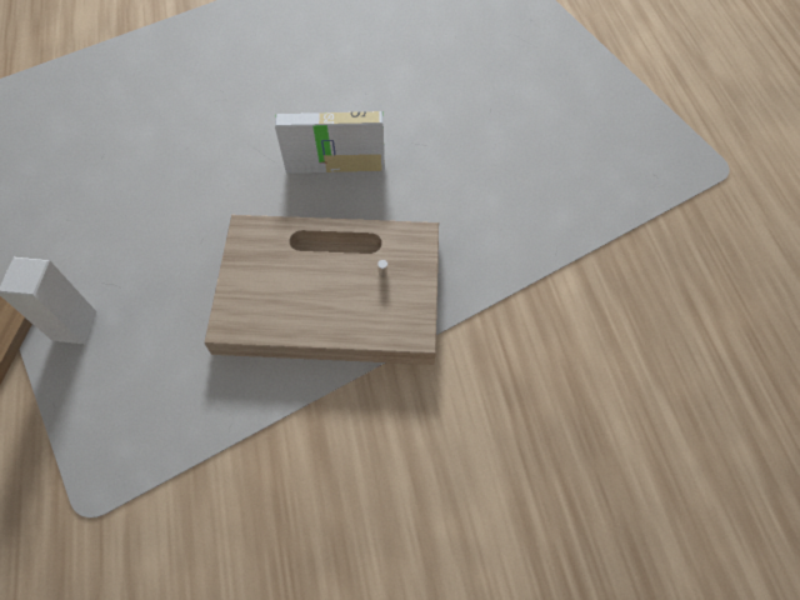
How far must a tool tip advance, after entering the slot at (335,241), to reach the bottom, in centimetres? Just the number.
1.1
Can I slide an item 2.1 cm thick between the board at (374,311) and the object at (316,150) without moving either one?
yep
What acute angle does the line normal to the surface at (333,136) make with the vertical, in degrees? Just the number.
90
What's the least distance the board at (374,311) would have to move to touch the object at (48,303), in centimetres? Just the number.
7.0
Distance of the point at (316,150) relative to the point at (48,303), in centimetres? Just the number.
17.1
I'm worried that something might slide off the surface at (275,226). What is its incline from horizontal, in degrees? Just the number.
0
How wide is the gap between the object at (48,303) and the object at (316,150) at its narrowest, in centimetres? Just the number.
14.0
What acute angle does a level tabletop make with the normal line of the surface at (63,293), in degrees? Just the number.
0
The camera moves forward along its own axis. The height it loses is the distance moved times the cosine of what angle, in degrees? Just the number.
28
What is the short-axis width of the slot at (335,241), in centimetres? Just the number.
1.4
